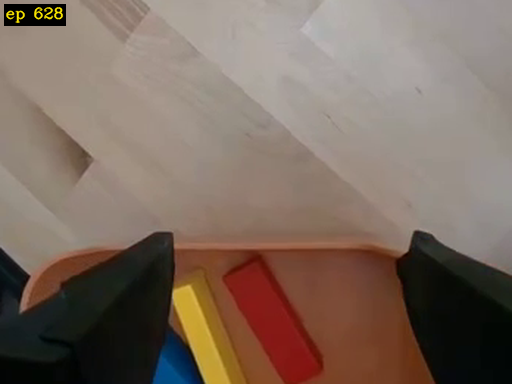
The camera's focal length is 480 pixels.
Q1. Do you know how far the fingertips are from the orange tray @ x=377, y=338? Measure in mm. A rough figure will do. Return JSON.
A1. {"value_mm": 206}

